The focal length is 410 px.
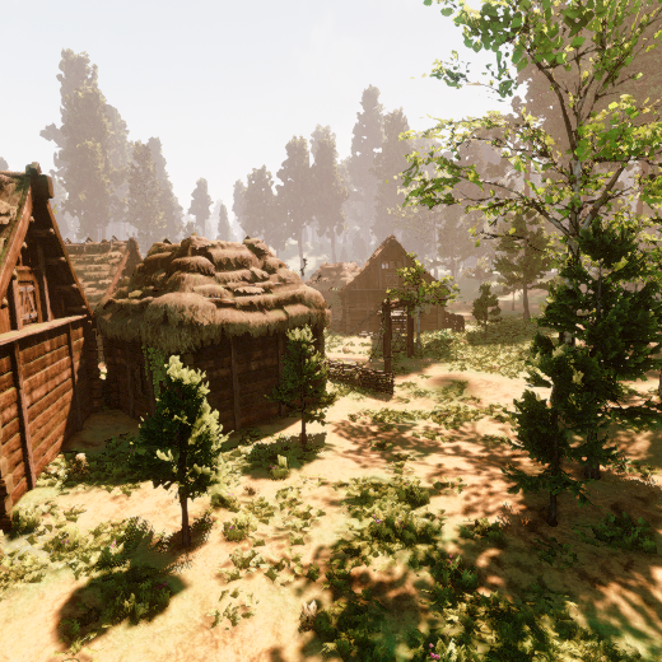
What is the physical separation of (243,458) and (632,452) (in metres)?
10.7

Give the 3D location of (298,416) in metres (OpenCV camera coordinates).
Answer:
(-1.24, 3.19, 15.10)

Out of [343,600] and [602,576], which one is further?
[602,576]

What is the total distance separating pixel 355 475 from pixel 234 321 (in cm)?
575

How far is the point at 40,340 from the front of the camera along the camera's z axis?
1068 centimetres

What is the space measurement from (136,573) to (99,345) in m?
22.0

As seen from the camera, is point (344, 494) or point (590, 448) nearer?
point (590, 448)

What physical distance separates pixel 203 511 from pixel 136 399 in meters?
7.28

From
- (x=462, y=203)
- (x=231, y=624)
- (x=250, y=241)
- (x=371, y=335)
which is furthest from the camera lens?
(x=462, y=203)

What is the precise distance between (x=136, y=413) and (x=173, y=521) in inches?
291

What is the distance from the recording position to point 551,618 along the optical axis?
20.7 ft

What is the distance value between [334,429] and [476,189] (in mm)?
66085

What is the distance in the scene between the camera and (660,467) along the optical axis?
429 inches

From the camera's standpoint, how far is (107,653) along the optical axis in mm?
5647

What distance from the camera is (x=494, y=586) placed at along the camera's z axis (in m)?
6.92

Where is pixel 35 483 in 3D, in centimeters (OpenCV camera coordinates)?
(-729, 374, 963)

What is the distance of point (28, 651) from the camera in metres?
5.65

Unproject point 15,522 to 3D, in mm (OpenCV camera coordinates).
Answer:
(-6371, 3867, 7894)

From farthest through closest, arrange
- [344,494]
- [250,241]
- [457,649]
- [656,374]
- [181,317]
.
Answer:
[656,374]
[250,241]
[181,317]
[344,494]
[457,649]

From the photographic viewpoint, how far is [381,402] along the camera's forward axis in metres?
17.2

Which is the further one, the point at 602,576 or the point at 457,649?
the point at 602,576

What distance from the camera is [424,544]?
315 inches

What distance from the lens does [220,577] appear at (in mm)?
7110
